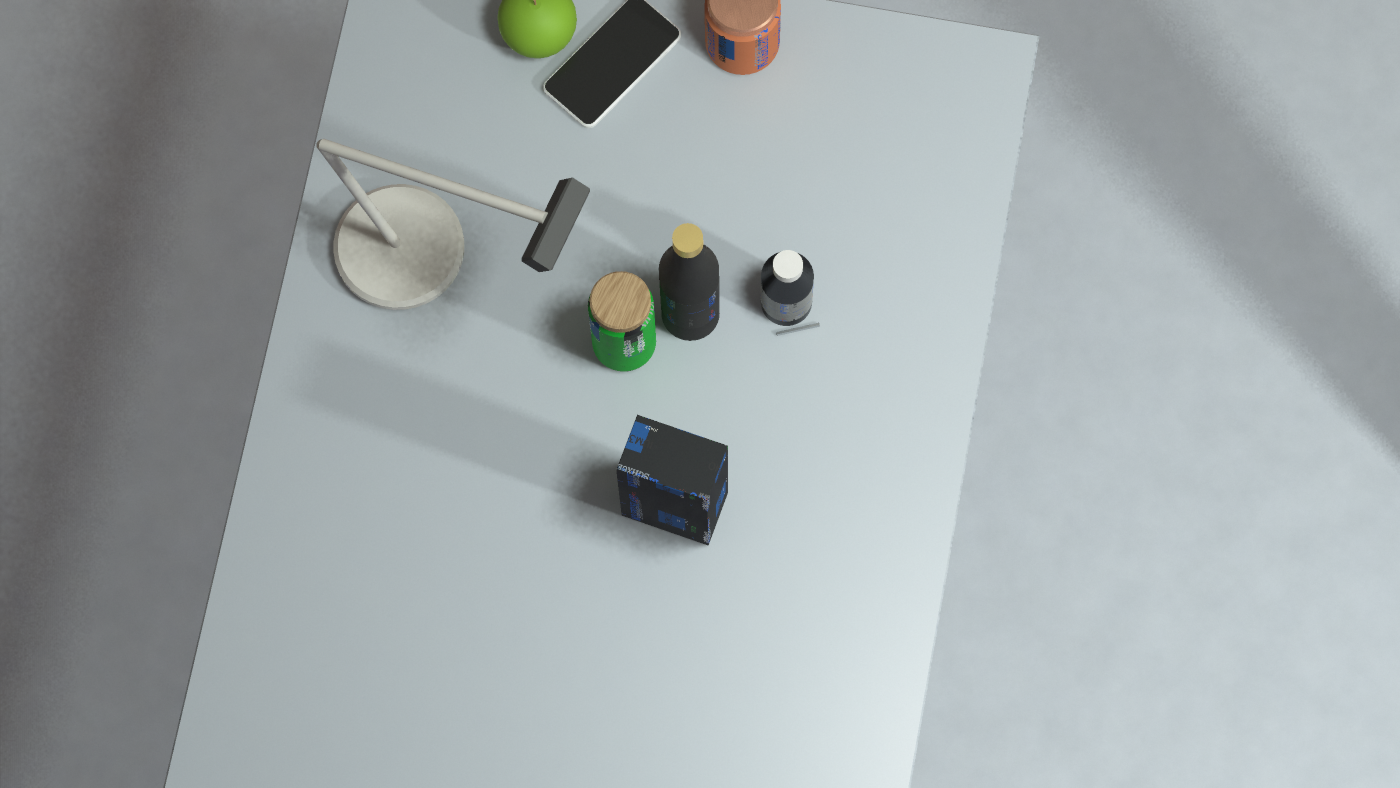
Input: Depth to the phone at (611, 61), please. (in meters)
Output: about 3.7 meters
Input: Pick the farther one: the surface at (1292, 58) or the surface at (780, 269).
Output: the surface at (1292, 58)
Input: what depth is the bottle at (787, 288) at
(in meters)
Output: about 3.6 meters
